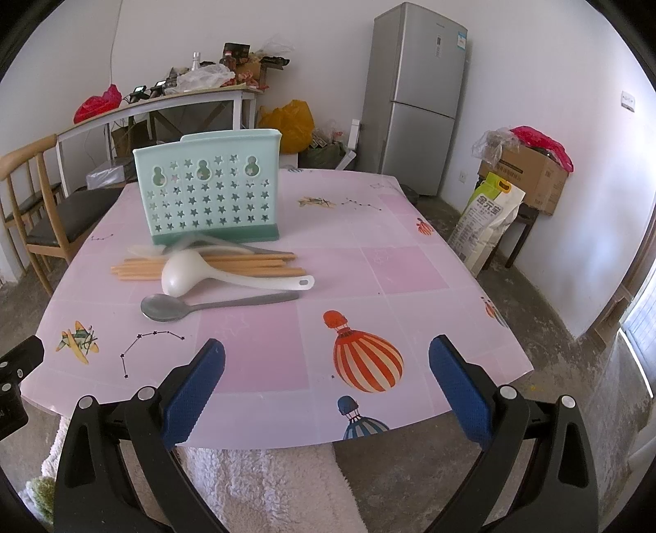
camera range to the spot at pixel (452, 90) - 1.373 m
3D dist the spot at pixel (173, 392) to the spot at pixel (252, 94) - 1.331 m
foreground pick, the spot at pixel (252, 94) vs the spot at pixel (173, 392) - the spot at pixel (173, 392)
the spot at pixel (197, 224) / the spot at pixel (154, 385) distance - 0.207 m
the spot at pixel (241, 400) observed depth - 0.163 m
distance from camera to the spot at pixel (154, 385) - 0.154 m
